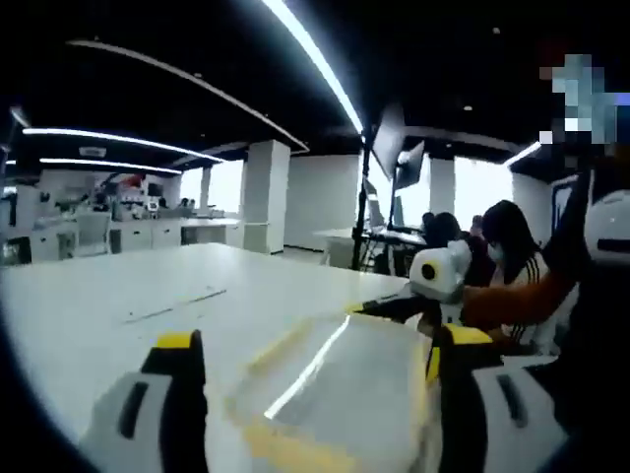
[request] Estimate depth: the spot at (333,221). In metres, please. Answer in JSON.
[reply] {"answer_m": 4.949}
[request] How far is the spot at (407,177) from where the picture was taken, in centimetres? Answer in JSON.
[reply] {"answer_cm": 153.3}
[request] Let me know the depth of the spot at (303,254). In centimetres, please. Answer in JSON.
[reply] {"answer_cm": 468.3}
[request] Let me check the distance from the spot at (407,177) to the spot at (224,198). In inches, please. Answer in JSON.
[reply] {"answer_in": 202.6}
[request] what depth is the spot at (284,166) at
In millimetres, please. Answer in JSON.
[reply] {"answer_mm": 4646}
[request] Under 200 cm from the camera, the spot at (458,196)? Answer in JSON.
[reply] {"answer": false}
